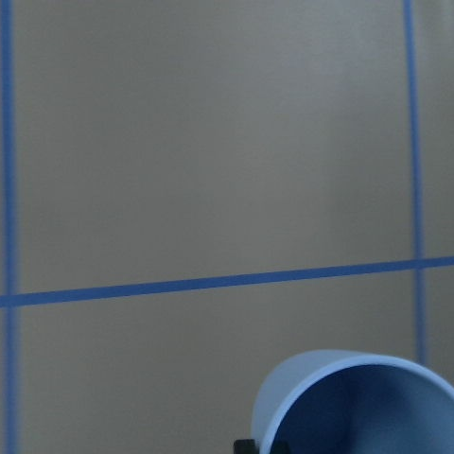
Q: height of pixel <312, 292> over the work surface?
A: 0.000 m.
